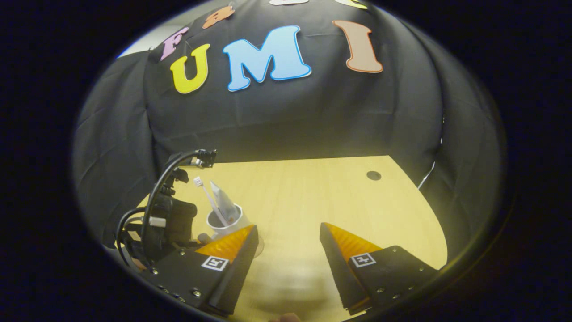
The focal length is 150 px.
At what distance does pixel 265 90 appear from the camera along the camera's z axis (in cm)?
47.0

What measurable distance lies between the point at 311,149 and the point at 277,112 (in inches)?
8.37

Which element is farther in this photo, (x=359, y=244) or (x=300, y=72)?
(x=300, y=72)

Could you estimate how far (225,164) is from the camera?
0.665 metres

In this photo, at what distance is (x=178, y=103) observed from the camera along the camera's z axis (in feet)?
1.836

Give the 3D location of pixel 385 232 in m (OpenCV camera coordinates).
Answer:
(0.226, 0.176, 0.235)

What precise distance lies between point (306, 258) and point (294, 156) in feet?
1.499

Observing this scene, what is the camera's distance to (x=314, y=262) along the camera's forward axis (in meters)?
0.214

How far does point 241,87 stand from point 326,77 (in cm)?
33.6

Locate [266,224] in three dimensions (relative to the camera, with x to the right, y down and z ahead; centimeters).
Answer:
(-5.1, 16.4, 31.8)

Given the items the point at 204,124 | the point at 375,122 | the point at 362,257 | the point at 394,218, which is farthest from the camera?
the point at 204,124

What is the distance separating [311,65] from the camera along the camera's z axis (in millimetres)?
362

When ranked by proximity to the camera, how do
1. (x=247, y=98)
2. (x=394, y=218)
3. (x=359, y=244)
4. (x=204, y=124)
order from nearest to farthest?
(x=359, y=244) < (x=394, y=218) < (x=247, y=98) < (x=204, y=124)

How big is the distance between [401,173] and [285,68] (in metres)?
0.594

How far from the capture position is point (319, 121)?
1.623 ft

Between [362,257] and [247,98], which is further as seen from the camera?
[247,98]

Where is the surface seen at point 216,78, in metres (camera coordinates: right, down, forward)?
(-0.327, -0.449, 0.483)

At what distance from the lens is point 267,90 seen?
0.468m

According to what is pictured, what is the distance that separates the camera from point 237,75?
0.459m

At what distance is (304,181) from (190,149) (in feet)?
2.316

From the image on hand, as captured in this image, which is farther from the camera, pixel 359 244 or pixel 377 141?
pixel 377 141

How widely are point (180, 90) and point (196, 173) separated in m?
0.545

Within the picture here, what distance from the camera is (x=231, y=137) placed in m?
0.626
